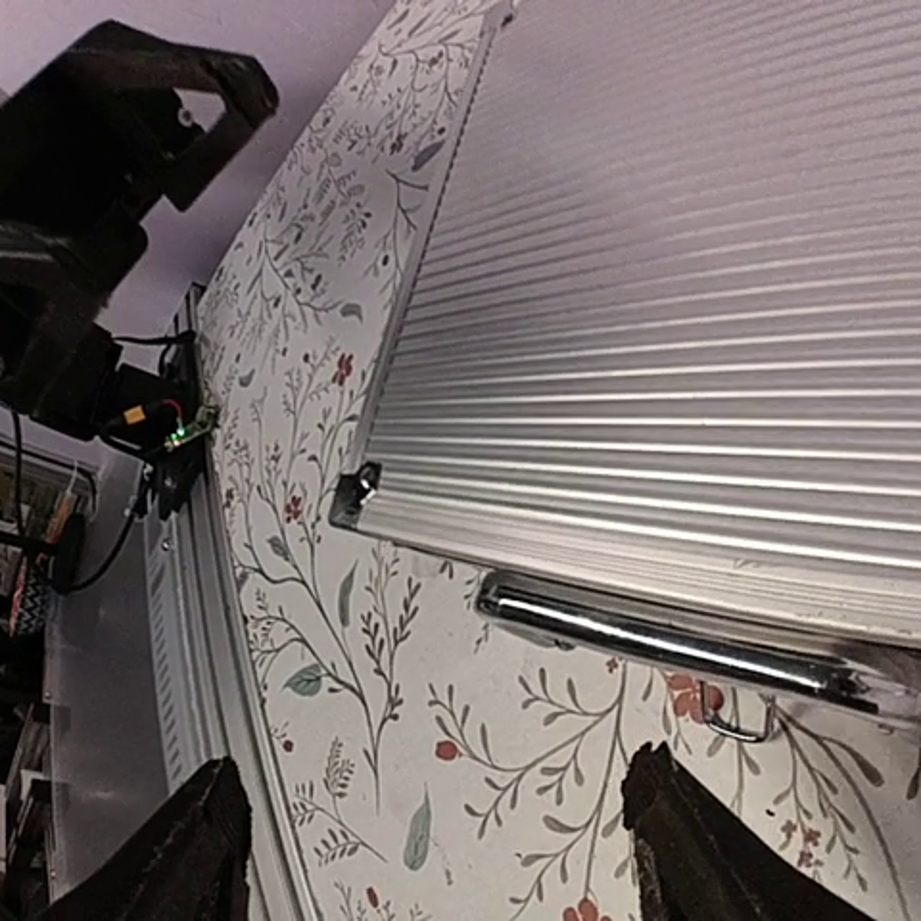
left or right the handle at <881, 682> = Right
